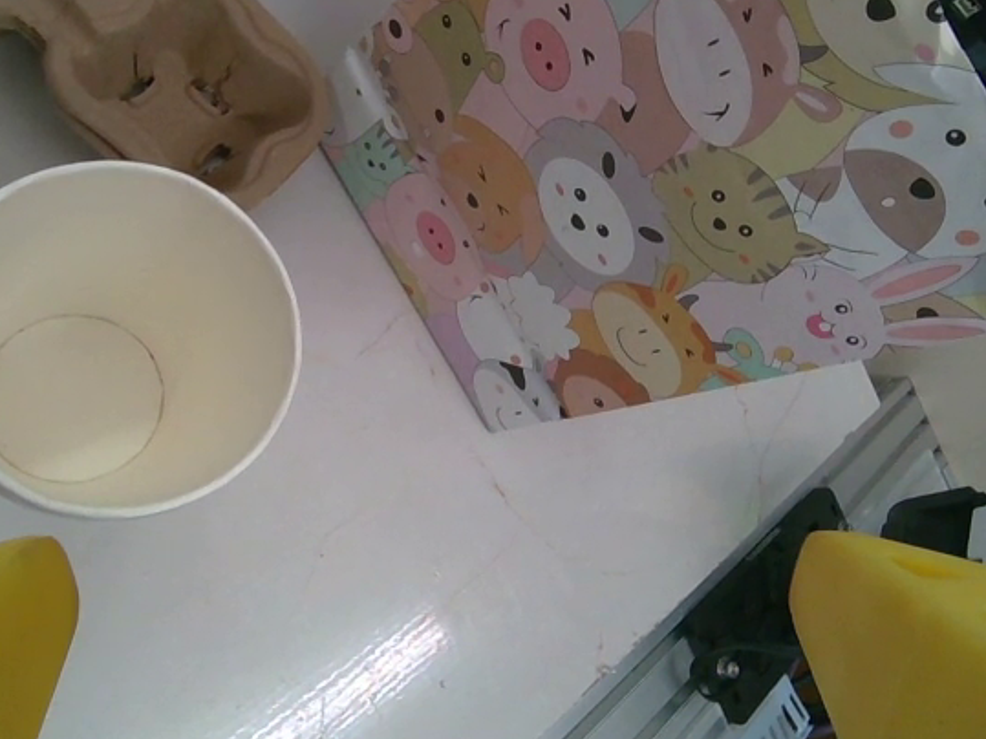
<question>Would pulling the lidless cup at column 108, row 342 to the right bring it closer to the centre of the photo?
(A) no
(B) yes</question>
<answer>B</answer>
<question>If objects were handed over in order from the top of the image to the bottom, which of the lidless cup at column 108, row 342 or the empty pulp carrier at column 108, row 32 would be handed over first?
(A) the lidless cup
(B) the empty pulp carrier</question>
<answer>B</answer>
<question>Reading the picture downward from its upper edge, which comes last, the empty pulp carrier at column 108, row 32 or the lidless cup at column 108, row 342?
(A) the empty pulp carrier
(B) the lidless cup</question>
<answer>B</answer>
